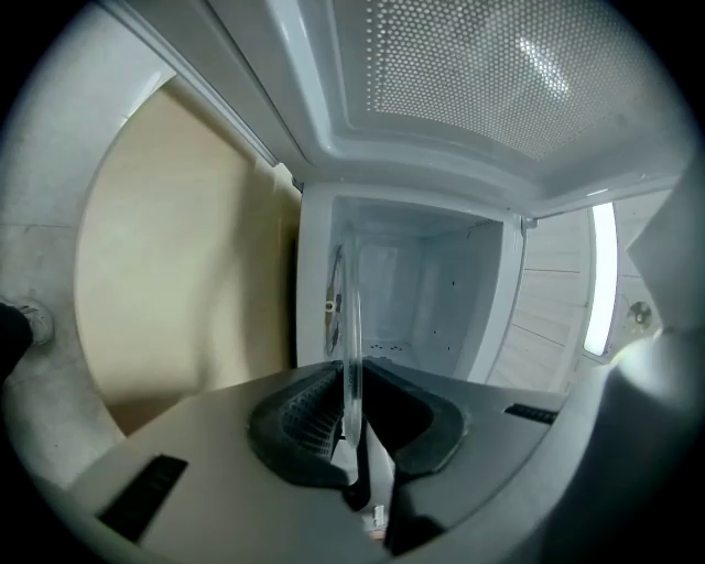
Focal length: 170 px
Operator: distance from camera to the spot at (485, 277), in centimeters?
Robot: It's about 17.4 centimeters away.
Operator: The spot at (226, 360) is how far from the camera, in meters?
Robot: The camera is 0.107 meters from the spot at (226, 360).
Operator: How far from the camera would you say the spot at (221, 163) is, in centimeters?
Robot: The depth is 8.1 centimeters.
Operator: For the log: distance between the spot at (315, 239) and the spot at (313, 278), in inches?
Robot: roughly 1.5 inches
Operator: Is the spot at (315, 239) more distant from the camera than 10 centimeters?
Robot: yep
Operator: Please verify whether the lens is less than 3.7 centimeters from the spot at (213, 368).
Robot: nope
